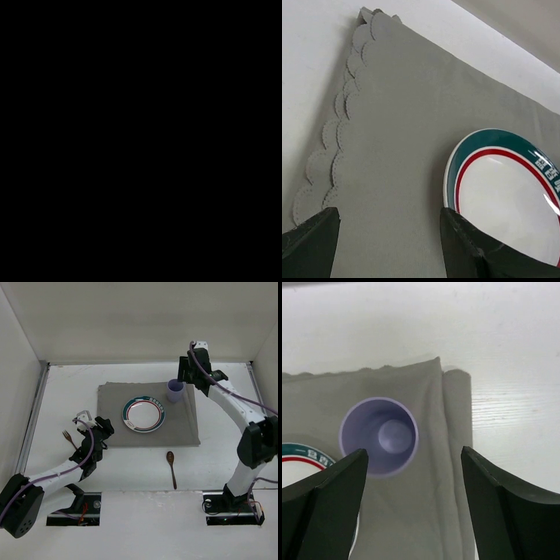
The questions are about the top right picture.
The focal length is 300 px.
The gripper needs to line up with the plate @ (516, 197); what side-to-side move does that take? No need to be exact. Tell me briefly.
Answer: Should be 14 centimetres right.
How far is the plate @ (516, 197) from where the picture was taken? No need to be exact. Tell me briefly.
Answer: Around 34 centimetres.
